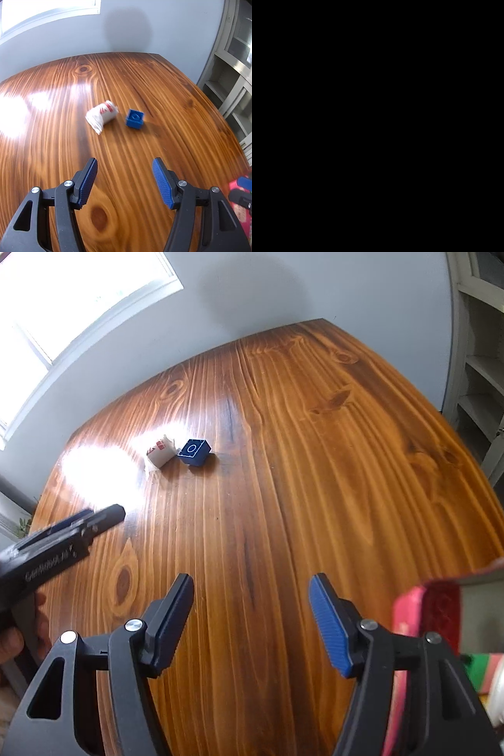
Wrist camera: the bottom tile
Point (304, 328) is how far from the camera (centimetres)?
Point (304, 328) sits about 49.9 centimetres away.
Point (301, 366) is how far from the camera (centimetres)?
Point (301, 366) sits about 38.0 centimetres away.
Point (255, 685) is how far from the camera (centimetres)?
Point (255, 685) sits about 16.0 centimetres away.
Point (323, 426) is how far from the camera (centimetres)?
Point (323, 426) sits about 28.3 centimetres away.
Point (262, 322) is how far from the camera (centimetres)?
Point (262, 322) sits about 57.2 centimetres away.
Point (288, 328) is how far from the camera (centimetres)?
Point (288, 328) sits about 52.6 centimetres away.
